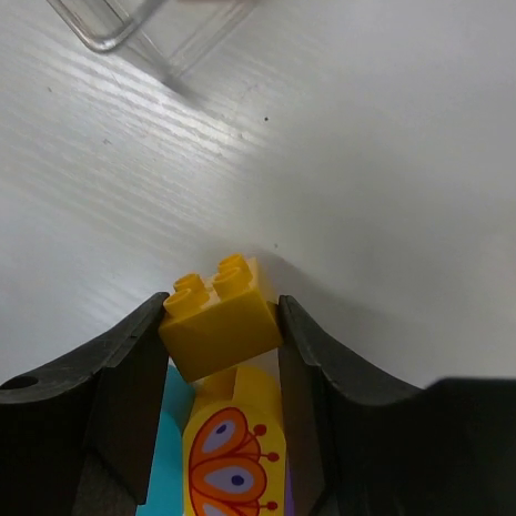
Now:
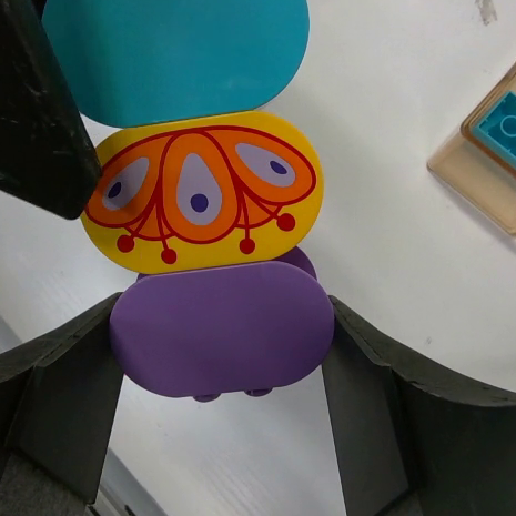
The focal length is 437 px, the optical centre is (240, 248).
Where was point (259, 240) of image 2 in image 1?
out of view
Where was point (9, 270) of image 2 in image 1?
out of view
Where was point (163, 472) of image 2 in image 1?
out of view
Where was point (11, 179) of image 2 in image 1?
moved
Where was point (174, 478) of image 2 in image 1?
out of view
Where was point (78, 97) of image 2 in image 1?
moved
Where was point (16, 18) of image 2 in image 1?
moved
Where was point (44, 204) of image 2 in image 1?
moved
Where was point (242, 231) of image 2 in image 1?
out of view
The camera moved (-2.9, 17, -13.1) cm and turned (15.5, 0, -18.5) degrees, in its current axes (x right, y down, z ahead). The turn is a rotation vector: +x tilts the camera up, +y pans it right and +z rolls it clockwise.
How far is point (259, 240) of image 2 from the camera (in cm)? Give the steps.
Same point in image 1: out of view, so can't triangulate
Depth: about 11.2 cm
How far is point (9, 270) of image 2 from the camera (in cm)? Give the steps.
Same point in image 1: out of view, so can't triangulate
Depth: about 29.6 cm
